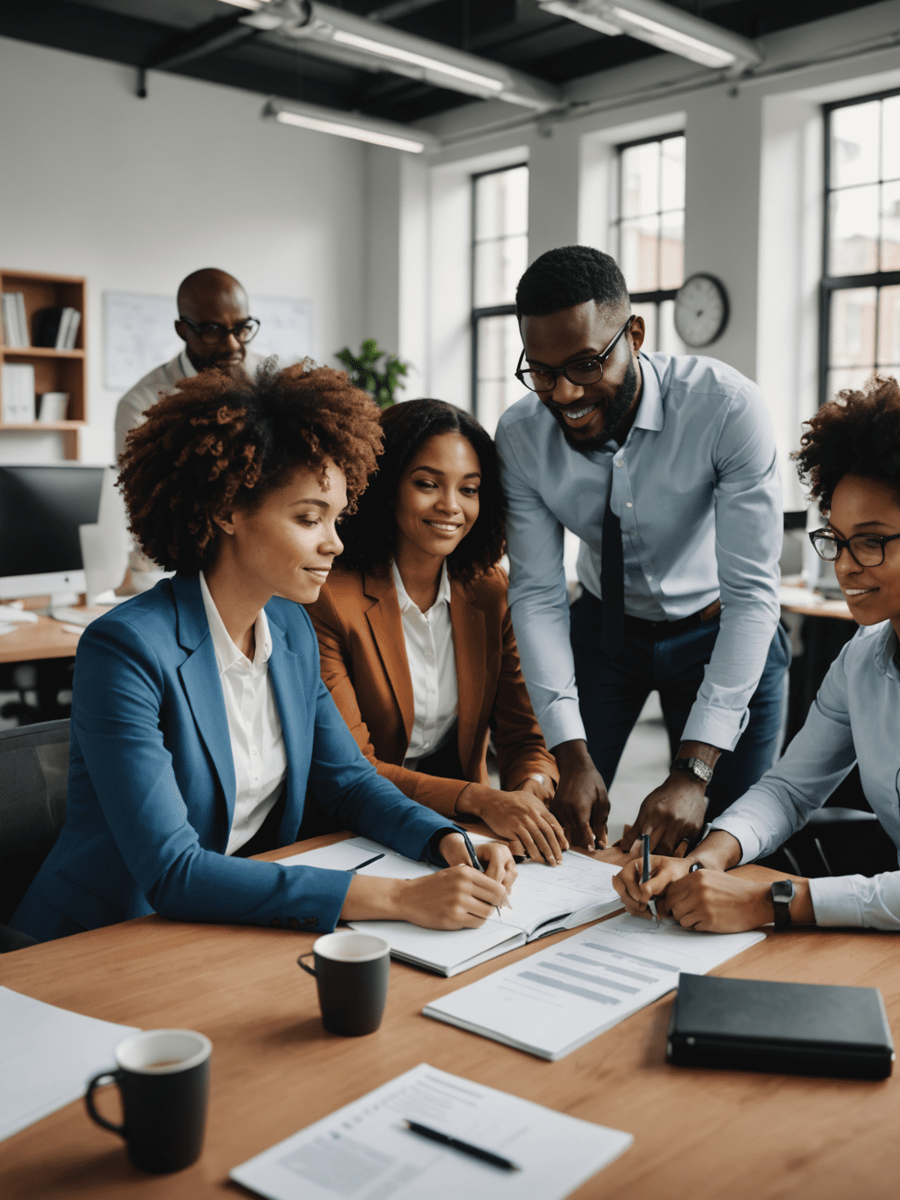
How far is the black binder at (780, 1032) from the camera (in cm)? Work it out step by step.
Edges: (670, 1019), (891, 1037)
Real size across the line of sight ≈ 19.8 cm
Size in pixels = sqrt((891 - 670)^2 + (1037 - 1019)^2) = 222 px
Focal length ≈ 1110 px
Distance = focal length * real size / size in pixels = 1110 * 19.8 / 222 = 99.0 cm
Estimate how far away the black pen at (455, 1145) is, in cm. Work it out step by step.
Edges: (405, 1122), (519, 1168)
Real size across the line of sight ≈ 9.4 cm
Size in pixels = sqrt((519 - 405)^2 + (1168 - 1122)^2) = 123 px
Distance = focal length * real size / size in pixels = 1110 * 9.4 / 123 = 84.8 cm
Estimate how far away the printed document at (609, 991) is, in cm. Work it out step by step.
Edges: (424, 1012), (762, 933)
Real size across the line of sight ≈ 35.5 cm
Size in pixels = sqrt((762 - 424)^2 + (1012 - 933)^2) = 347 px
Distance = focal length * real size / size in pixels = 1110 * 35.5 / 347 = 113.6 cm
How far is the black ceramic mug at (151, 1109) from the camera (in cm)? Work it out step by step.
Edges: (150, 1030), (150, 1172)
Real size across the line of sight ≈ 10.5 cm
Size in pixels = 1172 - 1030 = 142 px
Distance = focal length * real size / size in pixels = 1110 * 10.5 / 142 = 82.1 cm
